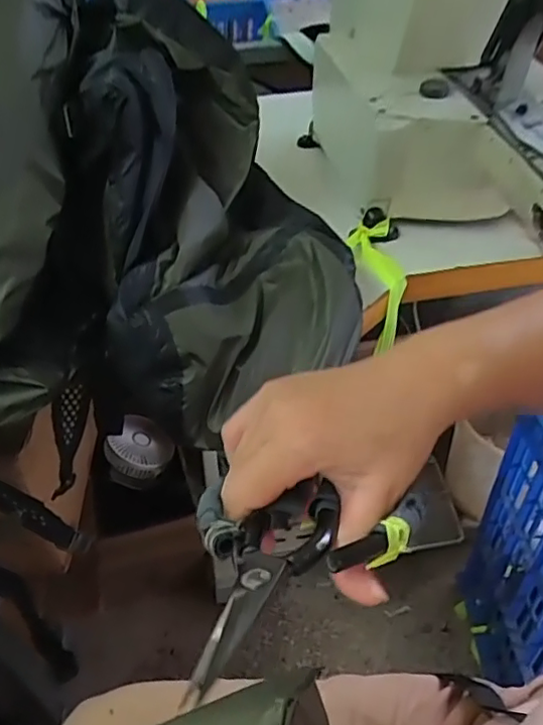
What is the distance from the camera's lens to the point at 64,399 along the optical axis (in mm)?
610

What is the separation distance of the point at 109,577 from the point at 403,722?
29.32 inches

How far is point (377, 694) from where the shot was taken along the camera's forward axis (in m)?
0.46

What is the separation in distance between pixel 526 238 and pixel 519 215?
4.0 centimetres

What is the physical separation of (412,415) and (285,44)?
4.158 ft

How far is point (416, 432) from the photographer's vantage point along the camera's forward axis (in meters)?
0.31

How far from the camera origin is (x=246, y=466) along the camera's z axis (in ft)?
0.93

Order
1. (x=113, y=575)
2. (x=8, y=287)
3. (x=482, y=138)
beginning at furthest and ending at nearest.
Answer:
1. (x=113, y=575)
2. (x=482, y=138)
3. (x=8, y=287)

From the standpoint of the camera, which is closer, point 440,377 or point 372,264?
point 440,377

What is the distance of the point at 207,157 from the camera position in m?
0.66

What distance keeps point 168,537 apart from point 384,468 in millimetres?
859

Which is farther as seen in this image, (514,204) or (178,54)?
(514,204)

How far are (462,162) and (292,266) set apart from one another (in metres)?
0.24

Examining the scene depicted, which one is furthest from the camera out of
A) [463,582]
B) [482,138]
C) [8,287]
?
[463,582]

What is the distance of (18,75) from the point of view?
555 mm

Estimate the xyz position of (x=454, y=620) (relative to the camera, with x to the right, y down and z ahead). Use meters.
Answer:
(0.385, 0.544, 1.213)

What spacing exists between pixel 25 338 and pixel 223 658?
0.48 metres

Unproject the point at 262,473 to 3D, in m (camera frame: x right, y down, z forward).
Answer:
(-0.005, 0.053, 0.278)

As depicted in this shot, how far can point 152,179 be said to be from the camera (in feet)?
1.85

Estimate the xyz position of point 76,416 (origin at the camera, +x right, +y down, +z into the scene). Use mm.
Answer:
(-209, 60, 623)

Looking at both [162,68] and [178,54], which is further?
[178,54]

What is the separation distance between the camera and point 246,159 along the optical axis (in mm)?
678

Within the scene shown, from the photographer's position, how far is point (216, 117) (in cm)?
67.4
